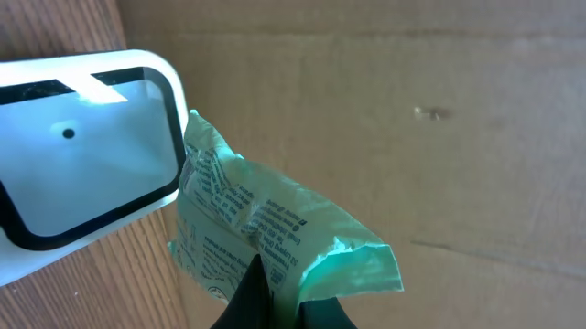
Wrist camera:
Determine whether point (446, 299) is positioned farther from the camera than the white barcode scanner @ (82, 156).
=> yes
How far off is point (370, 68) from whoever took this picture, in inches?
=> 7.6 in
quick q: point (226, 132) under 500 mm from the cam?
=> yes
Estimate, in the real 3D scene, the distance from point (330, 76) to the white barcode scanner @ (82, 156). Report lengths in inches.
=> 6.0 in
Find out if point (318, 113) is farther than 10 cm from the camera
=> yes
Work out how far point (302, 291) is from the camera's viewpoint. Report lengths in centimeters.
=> 7.2 cm
